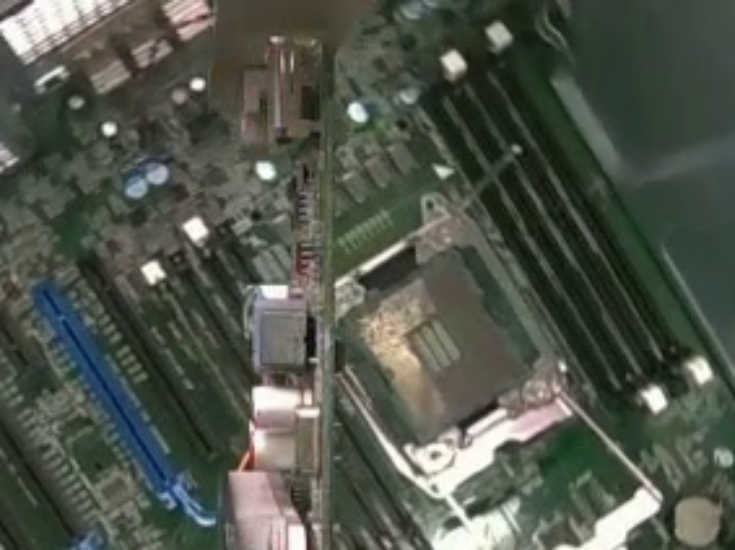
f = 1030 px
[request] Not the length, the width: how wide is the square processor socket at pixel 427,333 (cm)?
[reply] 4.6 cm
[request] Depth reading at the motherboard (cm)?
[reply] 39.2 cm
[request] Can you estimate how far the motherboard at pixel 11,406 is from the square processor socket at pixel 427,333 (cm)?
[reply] 16.2 cm
